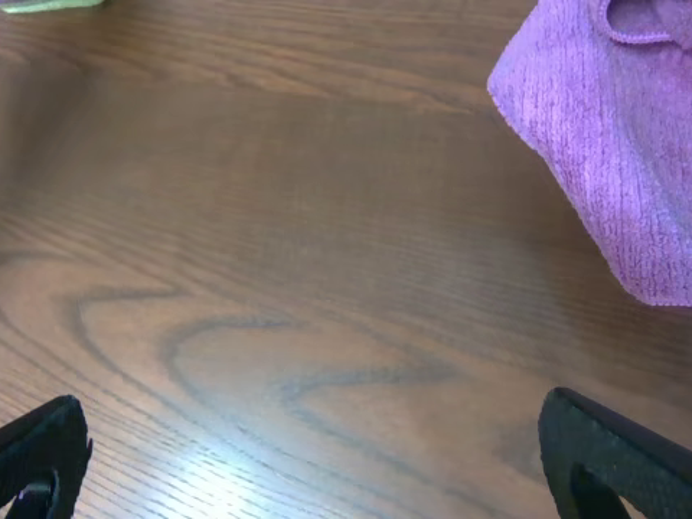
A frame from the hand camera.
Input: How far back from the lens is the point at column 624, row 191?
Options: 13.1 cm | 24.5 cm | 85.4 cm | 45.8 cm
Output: 24.5 cm
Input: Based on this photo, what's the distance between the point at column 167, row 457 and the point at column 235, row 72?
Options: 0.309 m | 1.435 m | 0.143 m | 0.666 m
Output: 0.309 m
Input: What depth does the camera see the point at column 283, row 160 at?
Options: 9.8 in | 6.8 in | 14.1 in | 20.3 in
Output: 14.1 in
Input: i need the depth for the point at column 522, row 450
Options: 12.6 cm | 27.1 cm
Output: 27.1 cm
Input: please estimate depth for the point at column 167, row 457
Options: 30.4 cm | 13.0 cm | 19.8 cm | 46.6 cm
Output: 30.4 cm
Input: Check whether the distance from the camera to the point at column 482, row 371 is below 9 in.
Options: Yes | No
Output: No
